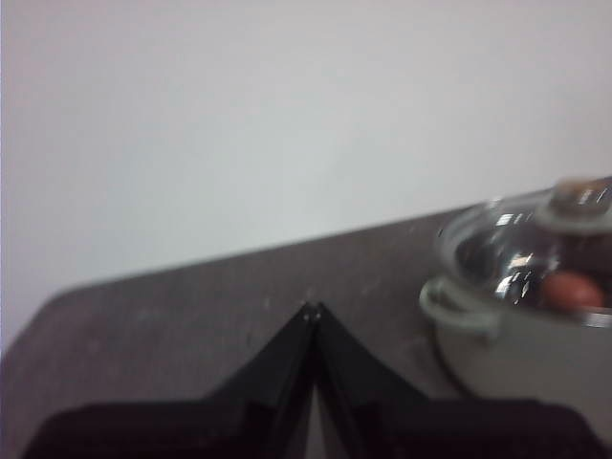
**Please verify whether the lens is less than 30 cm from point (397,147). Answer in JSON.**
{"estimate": false}

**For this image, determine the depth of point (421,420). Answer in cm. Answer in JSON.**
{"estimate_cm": 5.4}

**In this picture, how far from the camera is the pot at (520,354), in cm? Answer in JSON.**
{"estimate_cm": 33.7}

